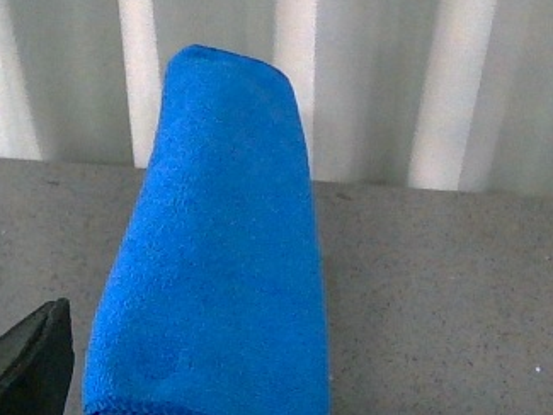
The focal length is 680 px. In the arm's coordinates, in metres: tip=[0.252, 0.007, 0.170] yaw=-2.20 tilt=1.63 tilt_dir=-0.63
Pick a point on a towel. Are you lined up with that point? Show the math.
Towel: pixel (218, 281)
Spot straight below the gripper: below the picture
Error right in the picture ≈ -0.034 m
Error up in the picture ≈ 0.181 m
Picture right, in the arm's axes = (cos(yaw), sin(yaw)) = (cos(-2.20), sin(-2.20)) = (-0.589, -0.808)
Picture up, in the arm's axes = (-sin(yaw), cos(yaw)) = (0.808, -0.589)
Move = error right × picture right + error up × picture up = -0.034 × (-0.589, -0.808) + 0.181 × (0.808, -0.589) = (0.166, -0.079) m
New position = tip + move = (0.252, 0.007) + (0.166, -0.079) = (0.418, -0.072) m
Distance to move = √(0.166² + (-0.079)²) = 0.184 m
Lined up (within 0.02 m)? 0.184 ≥ 0.02, so no
